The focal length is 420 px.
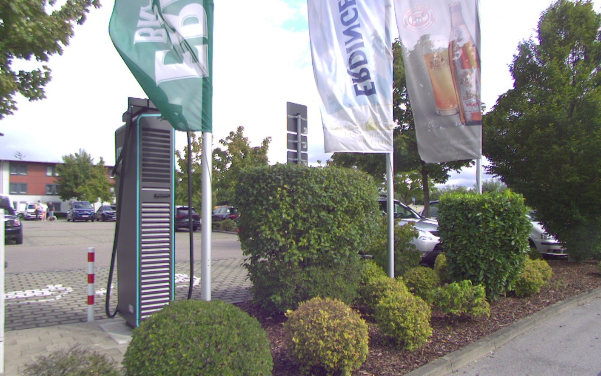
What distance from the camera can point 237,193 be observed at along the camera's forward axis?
4.75 m

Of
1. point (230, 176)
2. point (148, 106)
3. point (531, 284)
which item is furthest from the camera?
point (230, 176)

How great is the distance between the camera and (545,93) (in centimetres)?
960

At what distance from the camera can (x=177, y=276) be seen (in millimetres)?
8270

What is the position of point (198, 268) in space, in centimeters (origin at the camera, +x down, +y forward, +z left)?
(176, 933, 231)

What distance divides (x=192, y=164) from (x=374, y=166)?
1543 centimetres

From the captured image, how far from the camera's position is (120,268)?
15.3 feet

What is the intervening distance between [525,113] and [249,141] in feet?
48.8

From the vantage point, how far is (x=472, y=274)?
20.2 ft

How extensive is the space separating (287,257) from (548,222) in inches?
333

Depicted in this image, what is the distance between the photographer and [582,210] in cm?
944

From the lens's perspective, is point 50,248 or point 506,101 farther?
point 50,248

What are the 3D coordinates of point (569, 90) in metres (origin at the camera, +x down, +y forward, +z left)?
(-1.91, 9.23, -5.49)

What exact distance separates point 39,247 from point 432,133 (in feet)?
40.6

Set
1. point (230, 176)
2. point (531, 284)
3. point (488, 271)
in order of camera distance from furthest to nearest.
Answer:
point (230, 176) > point (531, 284) > point (488, 271)

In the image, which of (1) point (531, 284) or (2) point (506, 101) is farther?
(2) point (506, 101)

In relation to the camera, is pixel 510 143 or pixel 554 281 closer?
pixel 554 281

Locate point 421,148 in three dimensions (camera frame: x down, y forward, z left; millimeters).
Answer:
(-721, 8418, -2327)

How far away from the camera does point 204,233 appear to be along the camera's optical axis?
3.66m

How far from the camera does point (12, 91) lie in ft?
22.3

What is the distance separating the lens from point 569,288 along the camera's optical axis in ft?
24.9

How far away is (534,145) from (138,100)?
8.75m

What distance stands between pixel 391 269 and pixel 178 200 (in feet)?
13.0
